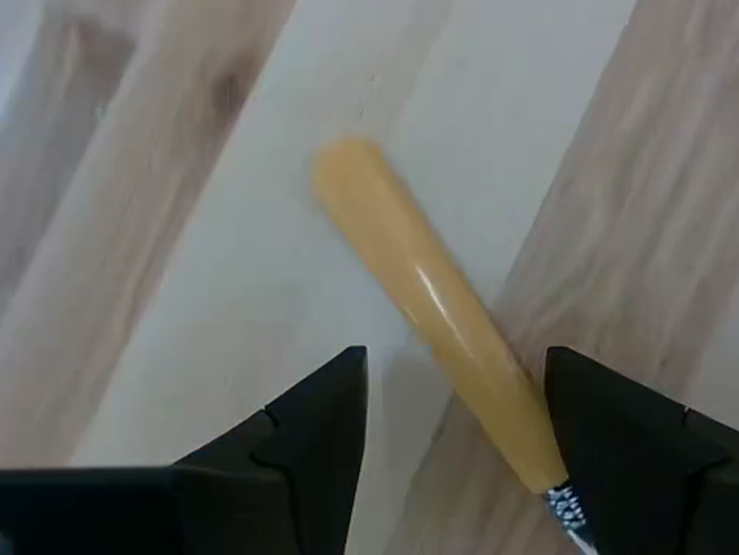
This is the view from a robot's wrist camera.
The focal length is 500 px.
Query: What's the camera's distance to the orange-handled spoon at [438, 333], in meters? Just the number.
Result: 0.116
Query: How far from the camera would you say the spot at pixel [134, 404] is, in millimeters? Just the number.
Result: 141
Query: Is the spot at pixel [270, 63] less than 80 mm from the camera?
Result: nope
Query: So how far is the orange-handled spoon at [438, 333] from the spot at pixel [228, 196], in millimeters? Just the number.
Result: 70
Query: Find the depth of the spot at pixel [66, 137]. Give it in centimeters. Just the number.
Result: 16.1
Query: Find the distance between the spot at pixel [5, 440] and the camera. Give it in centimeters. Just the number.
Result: 15.2
